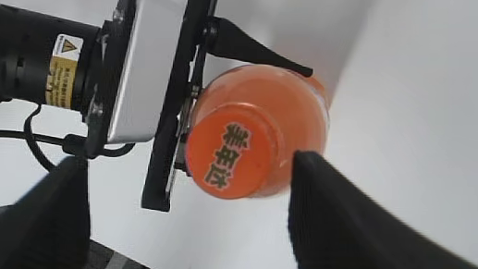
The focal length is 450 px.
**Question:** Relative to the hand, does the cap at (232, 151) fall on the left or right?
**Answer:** Right

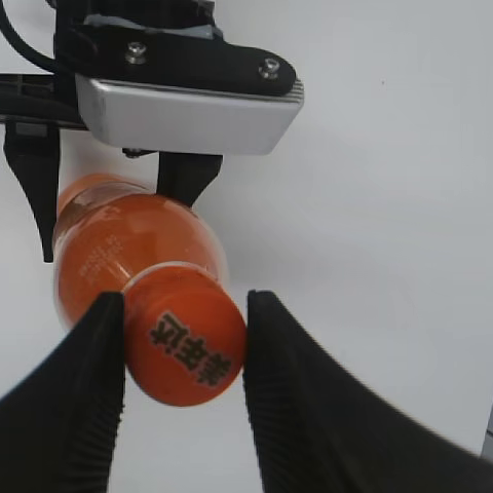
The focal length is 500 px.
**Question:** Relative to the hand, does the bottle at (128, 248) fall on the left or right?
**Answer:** Left

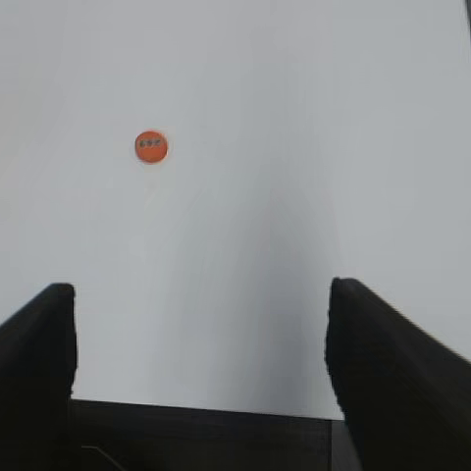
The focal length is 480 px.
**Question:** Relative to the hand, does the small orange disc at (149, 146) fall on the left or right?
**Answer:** Left

